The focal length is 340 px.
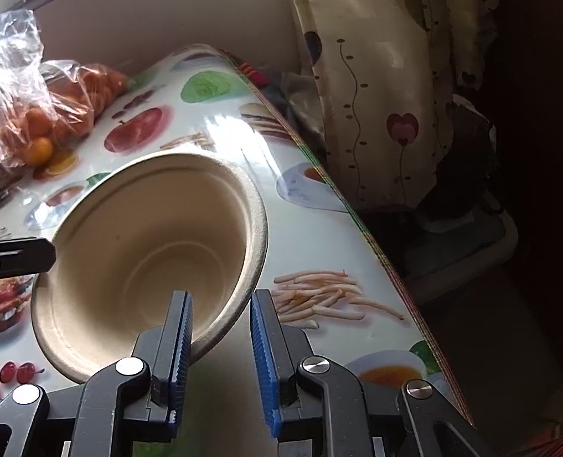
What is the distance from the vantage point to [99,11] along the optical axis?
18.07 inches

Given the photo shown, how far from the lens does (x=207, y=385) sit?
16.7 centimetres

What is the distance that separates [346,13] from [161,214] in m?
0.324

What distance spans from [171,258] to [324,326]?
9.7cm

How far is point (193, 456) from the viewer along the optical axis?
14.1 centimetres

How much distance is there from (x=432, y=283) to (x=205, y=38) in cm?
61.4

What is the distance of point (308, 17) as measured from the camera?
36.2 cm

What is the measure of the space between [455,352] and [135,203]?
732mm

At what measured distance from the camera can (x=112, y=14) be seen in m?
0.471

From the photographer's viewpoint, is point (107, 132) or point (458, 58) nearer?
point (107, 132)

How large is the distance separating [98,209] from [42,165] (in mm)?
283

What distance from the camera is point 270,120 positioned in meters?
0.325

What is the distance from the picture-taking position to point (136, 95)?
449mm

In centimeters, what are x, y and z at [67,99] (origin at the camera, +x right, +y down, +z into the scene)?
(-28.3, -17.5, 37.0)

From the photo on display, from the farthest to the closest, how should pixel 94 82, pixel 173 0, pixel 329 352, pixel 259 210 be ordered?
pixel 173 0 > pixel 94 82 > pixel 329 352 > pixel 259 210

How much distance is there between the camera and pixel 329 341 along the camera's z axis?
172mm

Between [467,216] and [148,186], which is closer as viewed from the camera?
[148,186]

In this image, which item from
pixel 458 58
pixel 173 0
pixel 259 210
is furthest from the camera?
pixel 458 58

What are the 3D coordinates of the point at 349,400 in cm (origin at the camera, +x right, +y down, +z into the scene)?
(1.7, 3.9, 6.9)

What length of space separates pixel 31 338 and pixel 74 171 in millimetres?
217

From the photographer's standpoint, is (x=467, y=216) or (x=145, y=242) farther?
(x=467, y=216)

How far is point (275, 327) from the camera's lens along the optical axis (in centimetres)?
10.0

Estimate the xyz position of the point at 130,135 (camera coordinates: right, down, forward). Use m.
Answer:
(-0.178, -0.111, 0.367)
